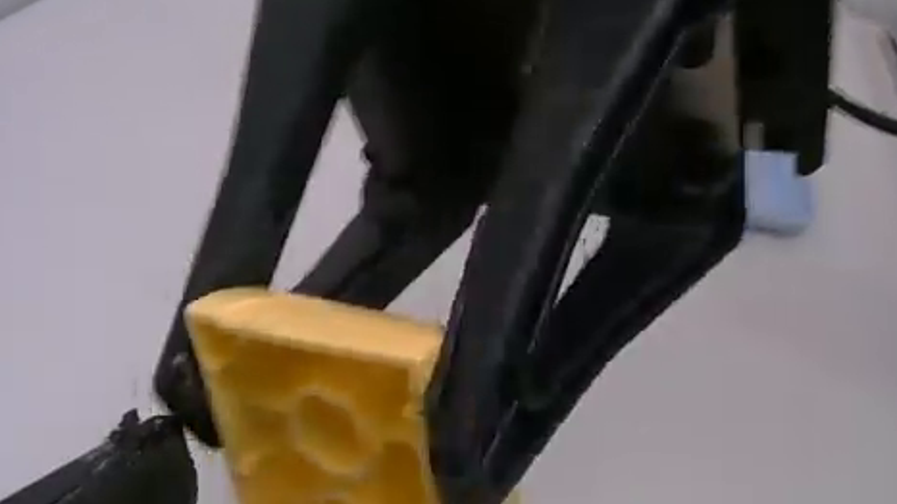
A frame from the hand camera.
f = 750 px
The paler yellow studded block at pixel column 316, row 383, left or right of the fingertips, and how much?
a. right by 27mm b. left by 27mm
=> b. left by 27mm
